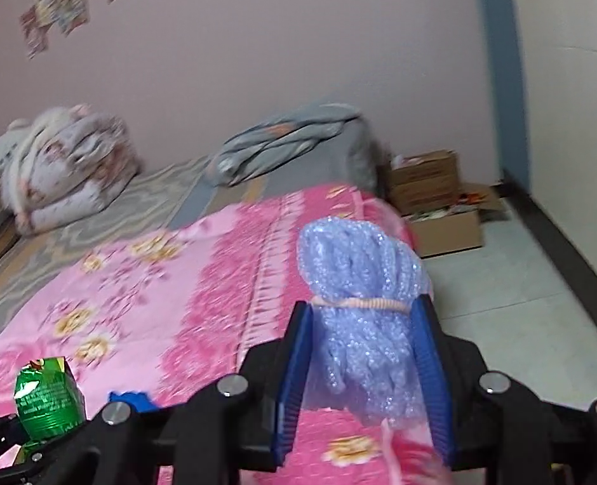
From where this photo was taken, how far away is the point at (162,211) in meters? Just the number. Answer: 1.343
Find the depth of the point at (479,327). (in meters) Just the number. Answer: 1.152
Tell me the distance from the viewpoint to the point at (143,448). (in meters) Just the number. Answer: 0.071
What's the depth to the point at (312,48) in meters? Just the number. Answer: 1.571
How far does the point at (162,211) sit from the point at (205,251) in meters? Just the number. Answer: 0.603
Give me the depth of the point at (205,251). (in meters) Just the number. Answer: 0.830
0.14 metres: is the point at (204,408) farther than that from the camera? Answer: Nope.
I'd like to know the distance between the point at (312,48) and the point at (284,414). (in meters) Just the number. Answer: 1.737
